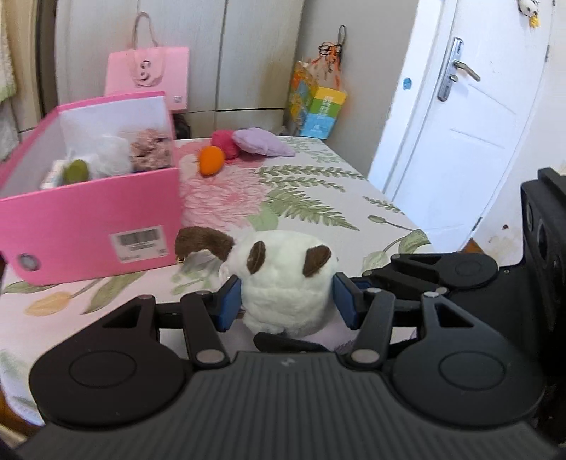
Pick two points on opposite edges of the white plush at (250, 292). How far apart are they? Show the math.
Physical size: about 5.9 cm
Edges: (247, 327), (258, 232)
Apparent size = sqrt((258 - 247)^2 + (327 - 232)^2) = 96 px
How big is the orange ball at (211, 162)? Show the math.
Physical size: about 4.8 cm
Edges: (211, 145), (211, 176)
Apparent size = 176 - 145 = 31 px
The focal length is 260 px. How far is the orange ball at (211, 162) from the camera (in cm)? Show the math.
Depth = focal length * physical size / apparent size = 260 * 4.8 / 31 = 40.3 cm
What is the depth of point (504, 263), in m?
1.11
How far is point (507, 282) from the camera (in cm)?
11.3
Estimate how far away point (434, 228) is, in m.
1.11
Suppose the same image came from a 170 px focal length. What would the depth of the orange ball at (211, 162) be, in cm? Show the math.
Depth = focal length * physical size / apparent size = 170 * 4.8 / 31 = 26.3 cm
